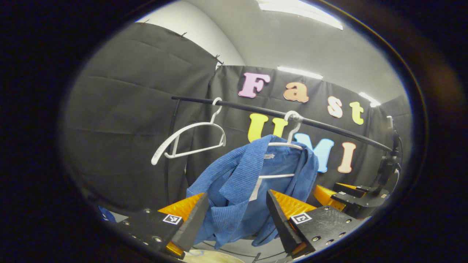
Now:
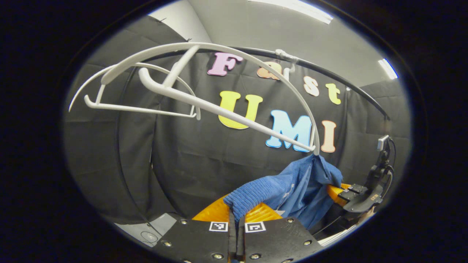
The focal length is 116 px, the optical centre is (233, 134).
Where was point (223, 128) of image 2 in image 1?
hidden
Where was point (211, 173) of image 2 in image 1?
hidden
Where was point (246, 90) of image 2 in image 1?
[273, 112]
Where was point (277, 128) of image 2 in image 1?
hidden
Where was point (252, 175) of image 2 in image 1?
hidden
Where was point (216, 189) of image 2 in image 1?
hidden
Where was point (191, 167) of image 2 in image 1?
hidden
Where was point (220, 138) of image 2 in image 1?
hidden
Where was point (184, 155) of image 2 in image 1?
hidden
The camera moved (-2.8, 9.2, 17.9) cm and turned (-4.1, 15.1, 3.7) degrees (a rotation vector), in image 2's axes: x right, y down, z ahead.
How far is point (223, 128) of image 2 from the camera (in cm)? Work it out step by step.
In image 1: hidden, so can't triangulate
Estimated depth ≈ 65.3 cm
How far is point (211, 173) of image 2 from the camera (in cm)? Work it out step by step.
In image 1: hidden, so can't triangulate
Estimated depth ≈ 65.4 cm
